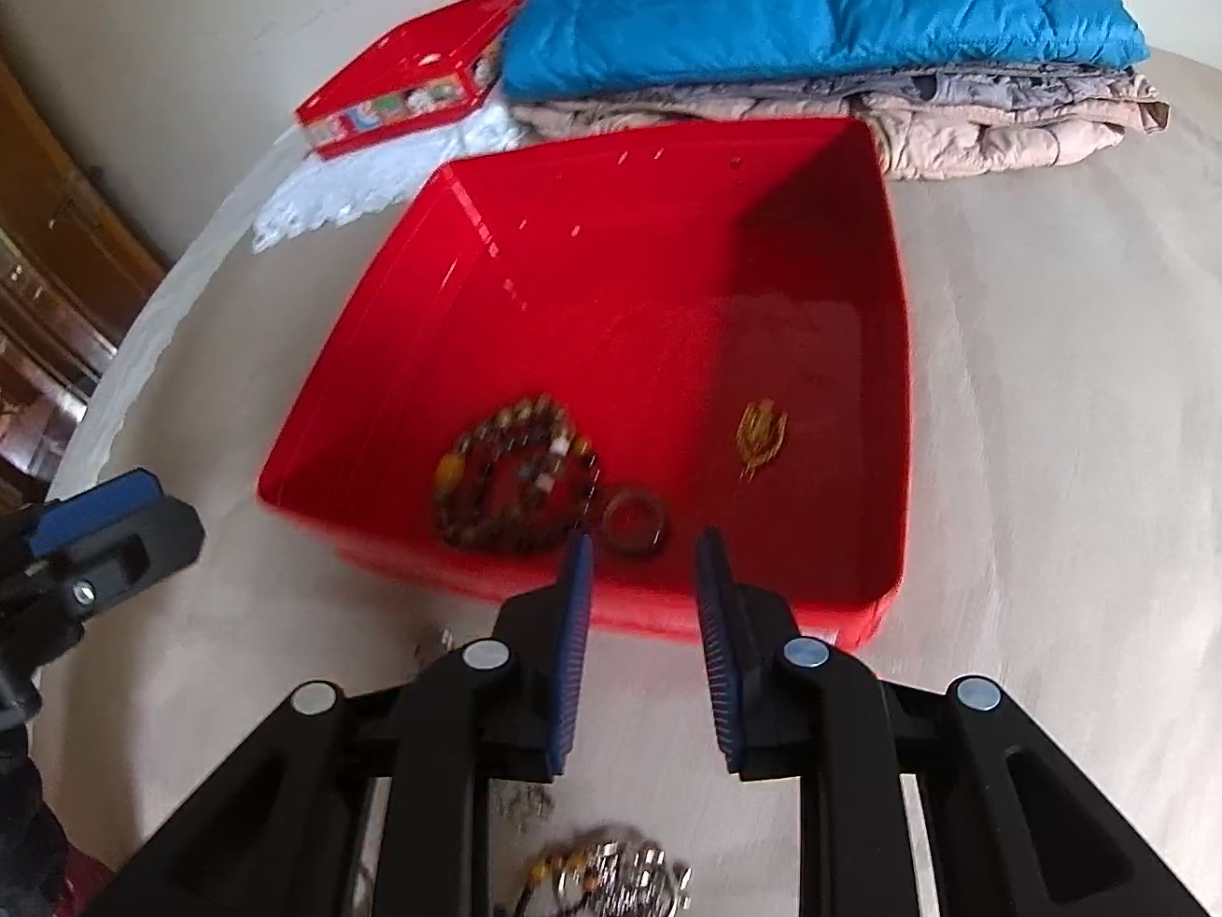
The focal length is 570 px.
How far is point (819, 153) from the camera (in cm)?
26.7
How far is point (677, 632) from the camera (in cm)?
18.9
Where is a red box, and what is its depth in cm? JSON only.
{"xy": [427, 71], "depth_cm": 42.5}
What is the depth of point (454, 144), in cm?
42.6
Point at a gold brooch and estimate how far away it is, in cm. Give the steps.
Position in the image: (764, 425)
Edges: (752, 475), (767, 399)
Size in the image = √((767 - 752)² + (475 - 399)²) = 77 px
True size ≈ 3.2 cm
Distance from the camera = focal length · true size / size in the image = 570 · 3.2 / 77 = 23.7 cm
